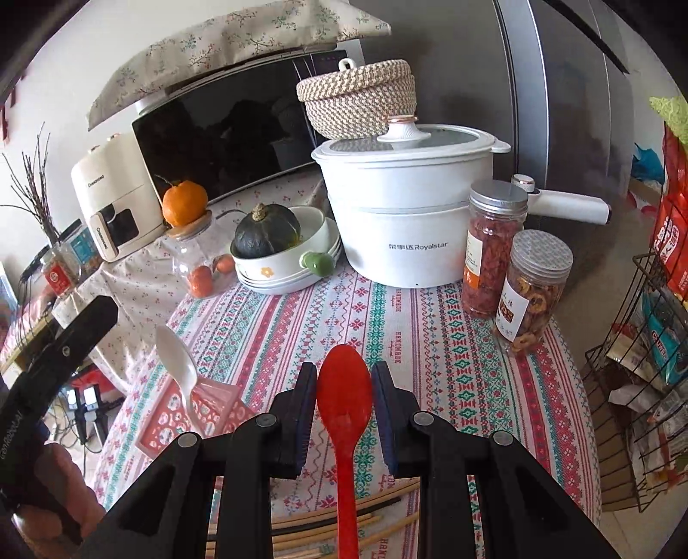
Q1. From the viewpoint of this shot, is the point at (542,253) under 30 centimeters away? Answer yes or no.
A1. yes

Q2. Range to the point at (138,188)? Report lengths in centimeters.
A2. around 41.9 centimeters

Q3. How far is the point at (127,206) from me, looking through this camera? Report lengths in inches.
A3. around 16.3 inches

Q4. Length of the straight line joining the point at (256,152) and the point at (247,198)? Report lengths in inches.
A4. around 4.3 inches

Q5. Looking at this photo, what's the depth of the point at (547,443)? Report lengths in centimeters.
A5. around 15.5 centimeters

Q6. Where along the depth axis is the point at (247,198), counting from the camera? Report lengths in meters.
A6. around 0.510 meters

